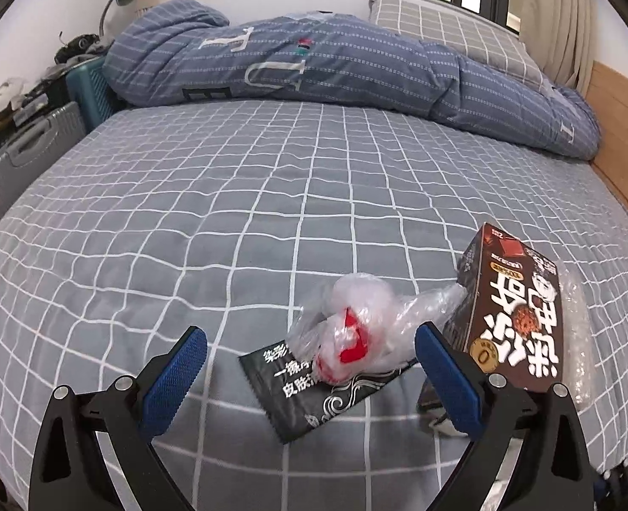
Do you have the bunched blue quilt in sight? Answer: Yes
